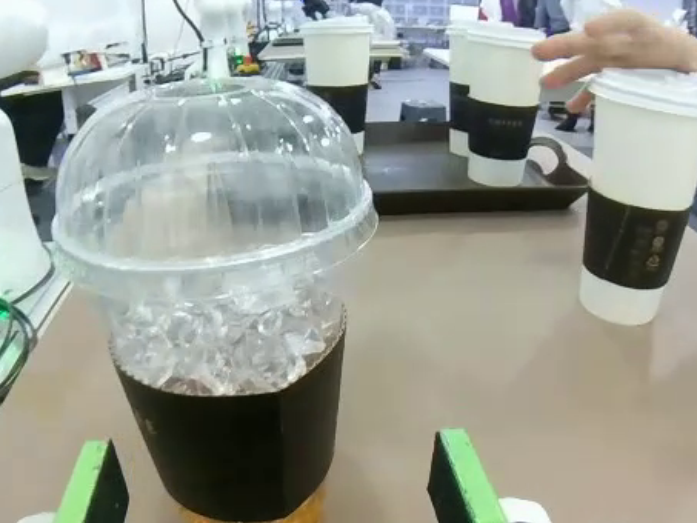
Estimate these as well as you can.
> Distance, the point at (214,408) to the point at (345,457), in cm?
about 13.0 centimeters
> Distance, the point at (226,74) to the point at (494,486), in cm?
about 223.9 centimeters
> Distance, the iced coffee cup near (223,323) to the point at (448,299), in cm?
about 27.8 centimeters
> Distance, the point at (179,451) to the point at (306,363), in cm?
about 4.8 centimeters
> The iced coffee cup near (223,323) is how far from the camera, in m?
about 0.129 meters
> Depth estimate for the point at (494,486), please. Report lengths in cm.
about 23.6 centimeters
